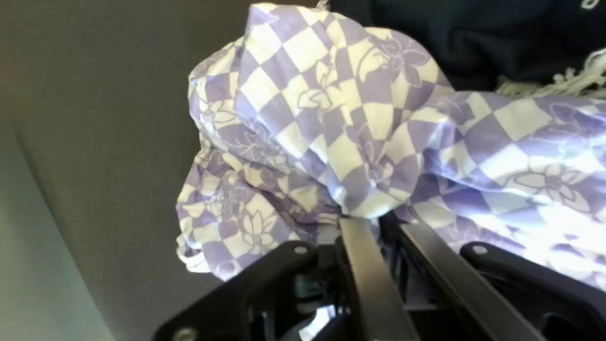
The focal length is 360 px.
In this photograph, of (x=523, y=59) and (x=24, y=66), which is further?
(x=24, y=66)

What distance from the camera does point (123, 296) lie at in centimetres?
27.7

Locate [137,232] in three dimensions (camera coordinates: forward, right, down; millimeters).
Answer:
(269, -124, 47)

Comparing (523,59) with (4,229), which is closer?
(523,59)

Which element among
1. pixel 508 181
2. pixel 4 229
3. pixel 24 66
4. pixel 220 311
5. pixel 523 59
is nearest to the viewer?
pixel 220 311

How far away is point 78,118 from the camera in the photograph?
10.04 inches

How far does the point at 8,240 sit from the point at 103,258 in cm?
14.5

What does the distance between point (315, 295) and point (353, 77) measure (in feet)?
0.299

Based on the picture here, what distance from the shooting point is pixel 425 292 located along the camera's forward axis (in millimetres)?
109

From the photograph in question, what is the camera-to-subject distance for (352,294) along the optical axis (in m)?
0.091

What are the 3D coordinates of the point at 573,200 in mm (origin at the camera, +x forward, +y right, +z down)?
(137, 102, 11)

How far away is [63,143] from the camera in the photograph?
25.7 centimetres

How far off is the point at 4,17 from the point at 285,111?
22.7cm

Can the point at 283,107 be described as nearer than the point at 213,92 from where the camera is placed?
Yes

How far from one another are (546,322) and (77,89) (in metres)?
0.289

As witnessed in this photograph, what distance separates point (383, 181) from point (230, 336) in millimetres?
82

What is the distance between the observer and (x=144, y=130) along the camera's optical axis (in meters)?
0.258

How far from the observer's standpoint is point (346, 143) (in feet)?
0.470

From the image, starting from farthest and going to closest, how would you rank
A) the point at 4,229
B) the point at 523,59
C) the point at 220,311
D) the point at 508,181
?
the point at 4,229 → the point at 523,59 → the point at 508,181 → the point at 220,311

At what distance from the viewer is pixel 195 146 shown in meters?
0.261

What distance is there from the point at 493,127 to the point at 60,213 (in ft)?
0.945

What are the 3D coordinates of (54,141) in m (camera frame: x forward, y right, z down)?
(0.257, -0.178, -0.020)

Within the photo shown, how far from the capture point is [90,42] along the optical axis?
9.73 inches
